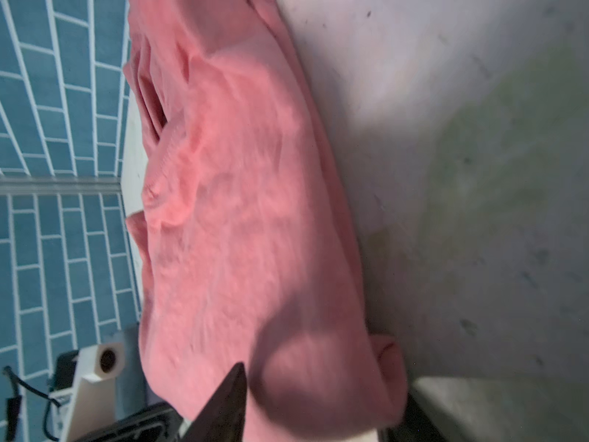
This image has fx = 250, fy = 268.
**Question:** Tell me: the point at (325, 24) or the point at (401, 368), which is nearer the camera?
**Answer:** The closer one is the point at (401, 368).

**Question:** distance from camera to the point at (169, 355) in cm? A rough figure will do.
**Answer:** Maybe 16 centimeters.

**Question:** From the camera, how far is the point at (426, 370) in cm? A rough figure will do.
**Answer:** The depth is 8 centimeters.

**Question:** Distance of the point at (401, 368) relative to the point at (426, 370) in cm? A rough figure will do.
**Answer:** Estimated: 1 centimeter.

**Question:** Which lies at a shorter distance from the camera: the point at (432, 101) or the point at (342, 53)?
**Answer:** Going with the point at (432, 101).

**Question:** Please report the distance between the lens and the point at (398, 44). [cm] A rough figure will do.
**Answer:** The point at (398, 44) sits about 8 centimeters away.

